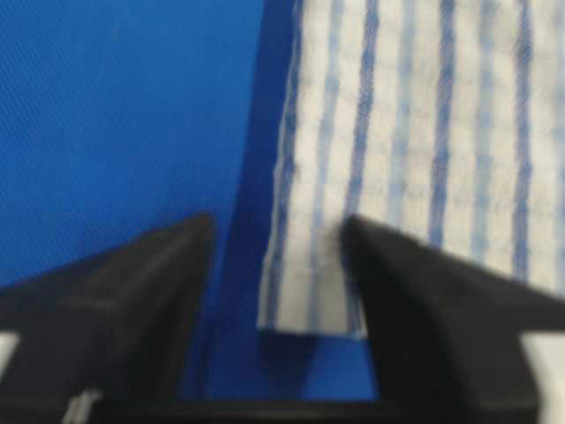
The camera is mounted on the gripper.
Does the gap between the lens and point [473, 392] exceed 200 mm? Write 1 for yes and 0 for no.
0
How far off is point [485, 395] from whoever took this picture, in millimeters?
Depth: 85 mm.
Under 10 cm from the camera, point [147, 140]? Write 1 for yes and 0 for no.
0
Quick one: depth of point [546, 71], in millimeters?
Roughly 183 mm from the viewpoint.
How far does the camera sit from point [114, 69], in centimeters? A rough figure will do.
The camera is 17 cm from point [114, 69].
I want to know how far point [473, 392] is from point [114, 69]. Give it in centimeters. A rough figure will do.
About 13 cm apart.
